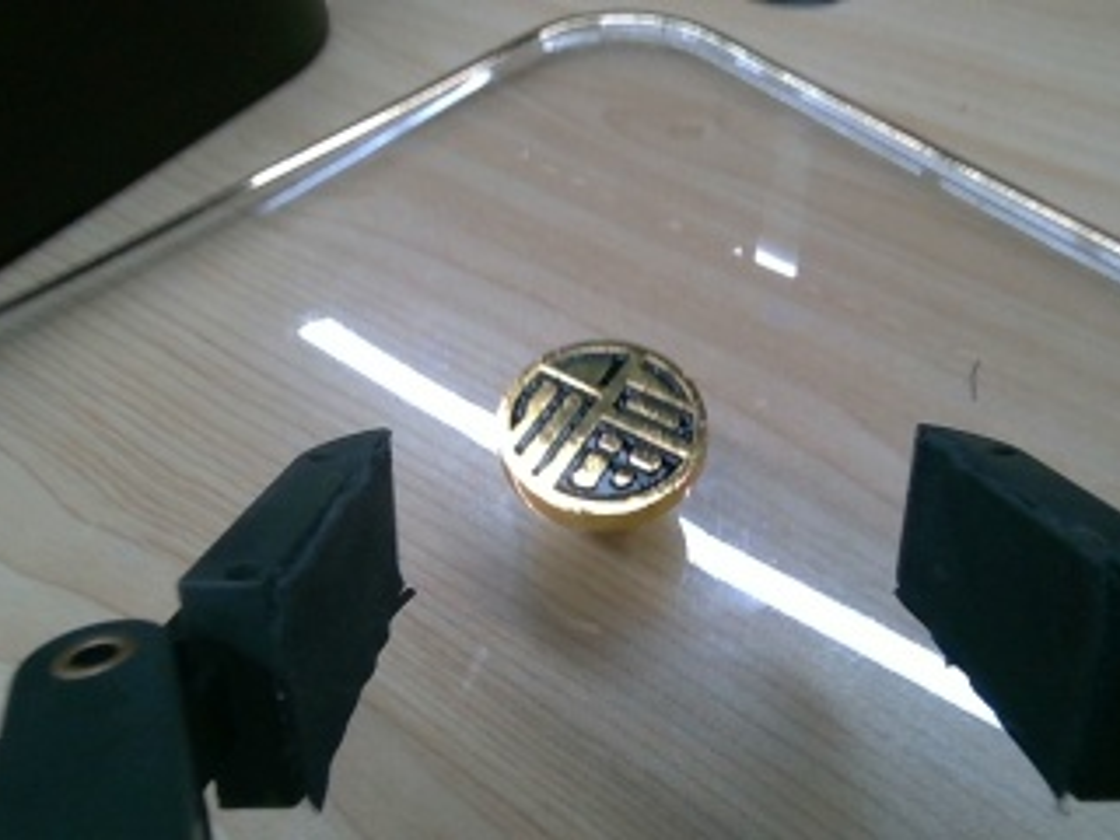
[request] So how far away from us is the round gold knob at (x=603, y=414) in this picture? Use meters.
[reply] 0.119
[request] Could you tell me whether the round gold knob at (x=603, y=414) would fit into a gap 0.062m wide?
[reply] Yes.
